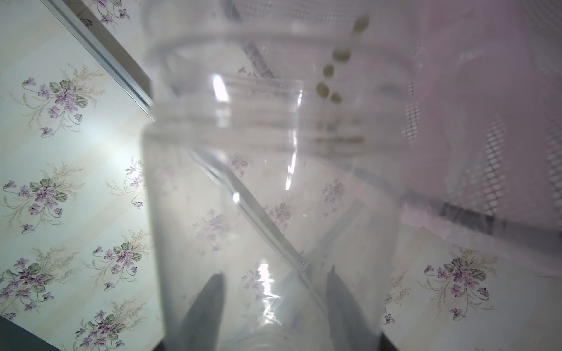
distance from camera to the spot at pixel <147, 235>?
=> 0.533 metres
Determine whether the spot at pixel <43, 269> is positioned at a distance of less than 0.3 metres from the camera.
=> no
Depth comparison between the spot at pixel <153, 305> and the spot at pixel <86, 187>: which is farther?
=> the spot at pixel <153, 305>
Can you measure the spot at pixel <153, 305> to the spot at pixel <43, 269>?
=> 0.265 metres
